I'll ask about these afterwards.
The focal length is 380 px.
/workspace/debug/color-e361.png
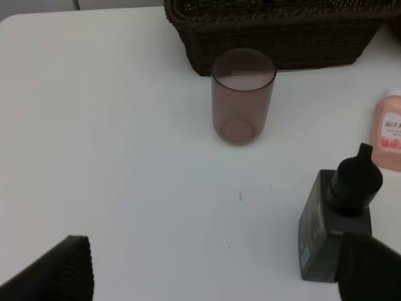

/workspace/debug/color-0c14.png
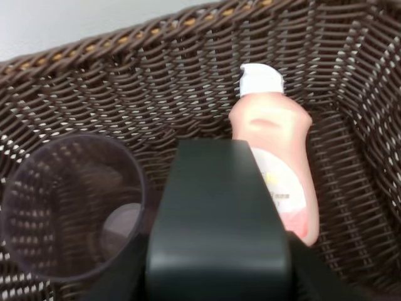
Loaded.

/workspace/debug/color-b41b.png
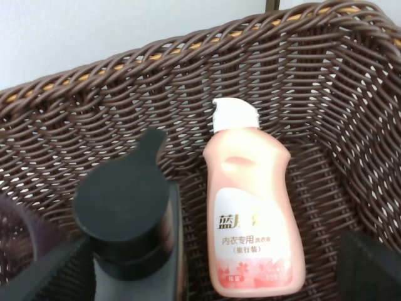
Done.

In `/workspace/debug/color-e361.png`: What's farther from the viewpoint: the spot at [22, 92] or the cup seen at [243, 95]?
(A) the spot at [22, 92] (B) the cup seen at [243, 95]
(A) the spot at [22, 92]
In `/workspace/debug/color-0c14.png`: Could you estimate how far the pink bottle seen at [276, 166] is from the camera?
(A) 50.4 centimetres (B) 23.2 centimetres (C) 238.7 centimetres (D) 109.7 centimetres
(B) 23.2 centimetres
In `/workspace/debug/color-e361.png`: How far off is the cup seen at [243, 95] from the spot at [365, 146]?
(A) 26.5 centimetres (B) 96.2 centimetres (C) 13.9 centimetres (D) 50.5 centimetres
(C) 13.9 centimetres
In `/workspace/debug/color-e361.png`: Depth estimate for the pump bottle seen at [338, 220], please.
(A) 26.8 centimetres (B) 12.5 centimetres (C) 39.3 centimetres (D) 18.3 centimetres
(A) 26.8 centimetres
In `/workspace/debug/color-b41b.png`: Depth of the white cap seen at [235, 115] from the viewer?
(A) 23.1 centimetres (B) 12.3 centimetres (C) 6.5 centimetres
(A) 23.1 centimetres
